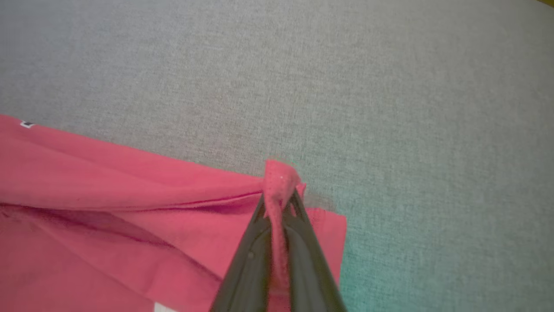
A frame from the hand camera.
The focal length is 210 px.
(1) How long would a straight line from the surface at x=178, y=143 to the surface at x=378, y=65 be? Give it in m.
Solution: 0.17 m.
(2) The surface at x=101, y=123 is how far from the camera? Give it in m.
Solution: 0.16 m.
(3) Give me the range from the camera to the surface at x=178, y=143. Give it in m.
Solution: 0.15 m.
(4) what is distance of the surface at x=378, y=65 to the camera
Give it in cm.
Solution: 17 cm.
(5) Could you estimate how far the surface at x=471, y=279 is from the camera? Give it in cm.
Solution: 12 cm.
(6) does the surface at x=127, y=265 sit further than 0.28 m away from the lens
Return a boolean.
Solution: False
